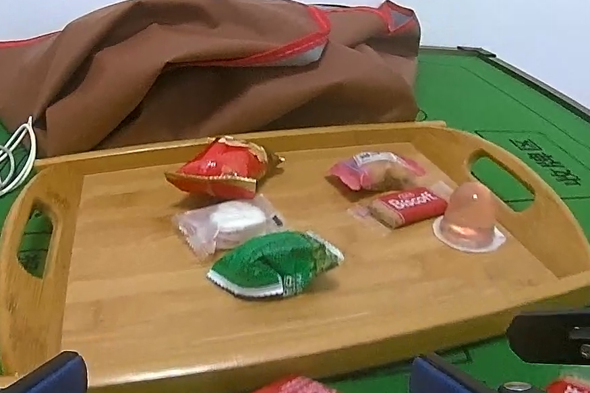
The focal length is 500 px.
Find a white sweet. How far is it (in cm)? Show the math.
Pixel: (227, 228)
Edge pixels: (184, 239), (270, 204)
Span in pixels = √((270 - 184)² + (239 - 204)²) = 93 px
Real span ≈ 6.0 cm
Depth = focal length × real span / span in pixels = 500 × 6.0 / 93 = 32.3 cm
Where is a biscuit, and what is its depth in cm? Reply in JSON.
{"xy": [410, 204], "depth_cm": 33.7}
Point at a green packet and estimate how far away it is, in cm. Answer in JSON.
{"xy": [274, 271], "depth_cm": 26.2}
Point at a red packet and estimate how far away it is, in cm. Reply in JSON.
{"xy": [218, 166], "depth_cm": 33.4}
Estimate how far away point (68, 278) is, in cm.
28.6
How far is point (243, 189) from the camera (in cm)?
32.4
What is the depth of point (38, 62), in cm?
46.9
